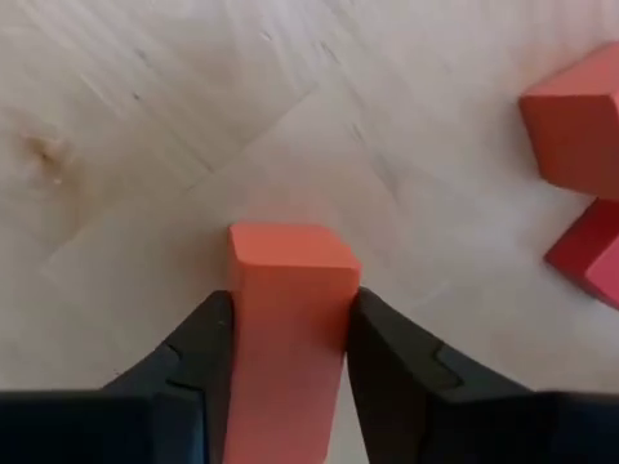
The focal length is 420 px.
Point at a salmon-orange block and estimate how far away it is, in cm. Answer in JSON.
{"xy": [592, 108], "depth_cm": 9.6}
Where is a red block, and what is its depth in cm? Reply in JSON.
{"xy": [604, 255], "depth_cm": 12.0}
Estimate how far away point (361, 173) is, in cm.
11.9
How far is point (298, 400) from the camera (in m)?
0.105
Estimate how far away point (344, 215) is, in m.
0.123
